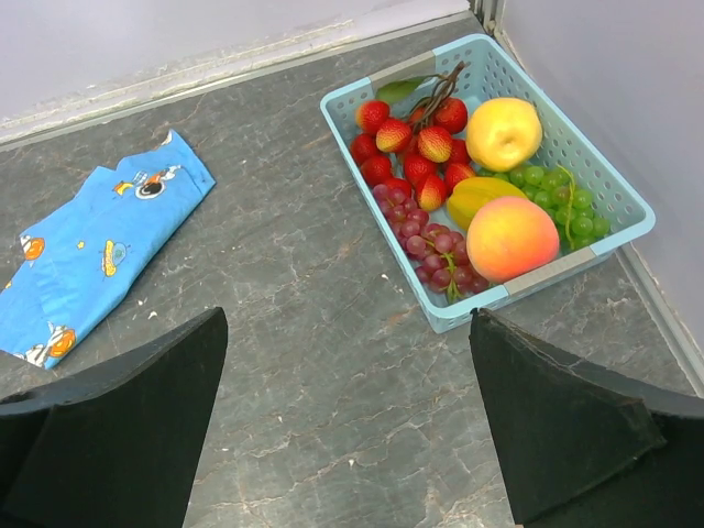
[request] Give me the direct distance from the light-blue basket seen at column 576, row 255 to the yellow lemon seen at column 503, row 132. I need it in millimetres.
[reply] 142 mm
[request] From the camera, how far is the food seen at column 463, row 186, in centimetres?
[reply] 44.0 cm
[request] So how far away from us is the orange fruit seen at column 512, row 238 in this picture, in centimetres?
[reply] 34.6 cm
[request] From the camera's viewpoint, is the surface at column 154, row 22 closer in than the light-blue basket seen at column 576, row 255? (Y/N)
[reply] N
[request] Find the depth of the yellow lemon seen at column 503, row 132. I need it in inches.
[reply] 16.3 in
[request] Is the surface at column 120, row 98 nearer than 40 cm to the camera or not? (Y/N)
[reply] N
